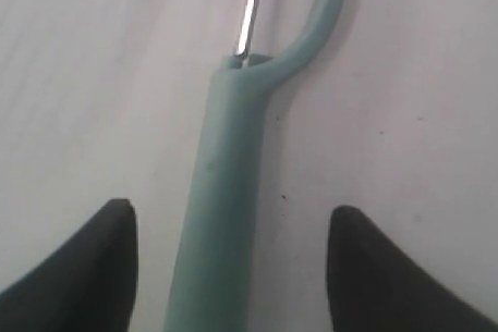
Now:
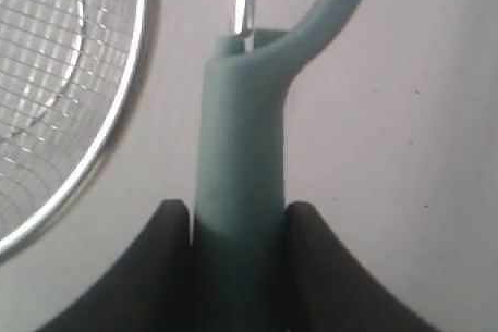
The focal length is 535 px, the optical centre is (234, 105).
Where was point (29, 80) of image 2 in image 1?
out of view
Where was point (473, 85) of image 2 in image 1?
[352, 55]
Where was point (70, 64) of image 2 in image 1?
out of view
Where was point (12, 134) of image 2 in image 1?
out of view
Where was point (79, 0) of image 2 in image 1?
out of view
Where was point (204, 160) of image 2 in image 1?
moved
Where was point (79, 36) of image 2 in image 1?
out of view
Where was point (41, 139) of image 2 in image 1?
out of view
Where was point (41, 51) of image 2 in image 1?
out of view
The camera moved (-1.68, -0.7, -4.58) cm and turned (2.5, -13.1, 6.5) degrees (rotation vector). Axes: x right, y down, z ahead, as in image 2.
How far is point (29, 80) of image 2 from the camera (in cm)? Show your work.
In image 1: out of view, so can't triangulate
Depth ≈ 23.1 cm
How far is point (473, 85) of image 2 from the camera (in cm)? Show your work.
In image 1: (352, 55)
Lens distortion: small
Corrected for the turn = (352, 55) rotated by (-2.5, 13.1, -6.5) degrees = (483, 54)
Shift in y = 54 - 85 = -31 px
Pixels from centre = 54 - 105 = -51 px
Depth = (focal length × move down - pixels from centre × move ahead) / shift = (535 × (-0.7) - (-51) × (-4.58)) / (-31) = (-374.5 - 233.58) / (-31) = -608.08 / (-31) = 19.6 cm
